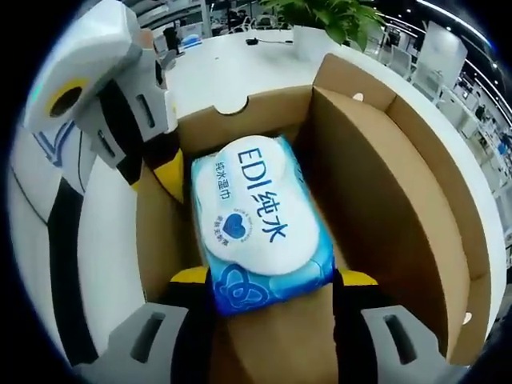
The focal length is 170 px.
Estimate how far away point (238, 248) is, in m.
0.10
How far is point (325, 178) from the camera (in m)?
0.16
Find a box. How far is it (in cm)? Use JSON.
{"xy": [392, 195], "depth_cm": 8.6}
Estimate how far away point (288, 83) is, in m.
0.31
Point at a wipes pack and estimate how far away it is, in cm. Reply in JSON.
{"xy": [267, 246], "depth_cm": 9.6}
